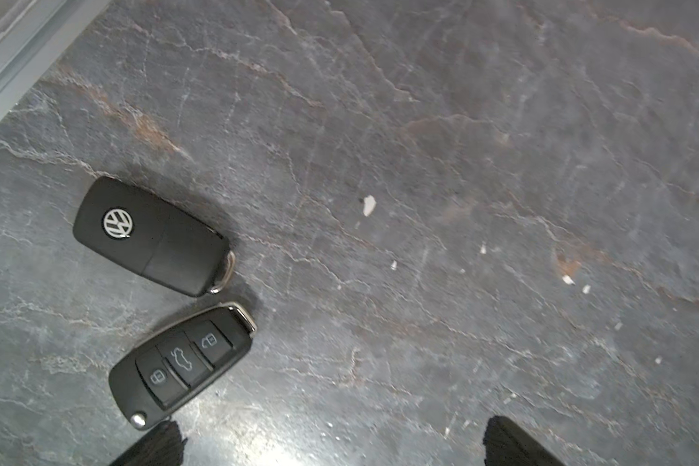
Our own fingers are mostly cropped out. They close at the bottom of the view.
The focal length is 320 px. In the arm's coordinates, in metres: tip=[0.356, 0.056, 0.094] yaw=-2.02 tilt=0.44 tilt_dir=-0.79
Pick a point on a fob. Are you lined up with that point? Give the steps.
Fob: at (135, 229)
Spot straight below the gripper: (311, 352)
Gap right in the image ≈ -0.080 m
Gap up in the image ≈ 0.062 m
Image right, in the arm's axes = (cos(yaw), sin(yaw)) = (cos(-2.02), sin(-2.02)) = (-0.434, -0.901)
Image up, in the arm's axes = (-sin(yaw), cos(yaw)) = (0.901, -0.434)
Move = gap right × image right + gap up × image up = -0.080 × (-0.434, -0.901) + 0.062 × (0.901, -0.434) = (0.091, 0.045) m
Target = tip + move = (0.356, 0.056) + (0.091, 0.045) = (0.447, 0.101) m
Length of the move = √(0.091² + 0.045²) = 0.102 m
Lined up (within 0.02 m)? 0.102 ≥ 0.02, so no
